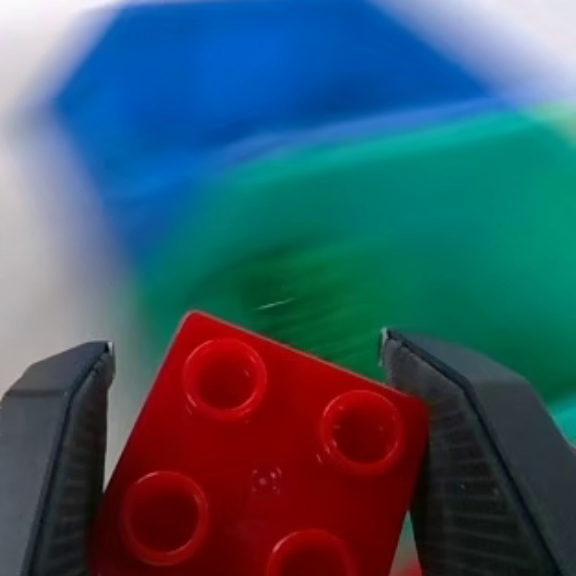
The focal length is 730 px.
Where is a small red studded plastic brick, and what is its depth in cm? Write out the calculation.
Position in the image: (264, 495)
Endpoints: (129, 437), (396, 547)
Apparent size = √((396 - 129)² + (547 - 437)²) = 289 px
Real size ≈ 3.2 cm
Distance from the camera = focal length × real size / apparent size = 730 × 3.2 / 289 = 8.1 cm
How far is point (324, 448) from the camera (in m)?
0.081
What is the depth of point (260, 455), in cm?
8.2
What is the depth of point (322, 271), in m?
0.253
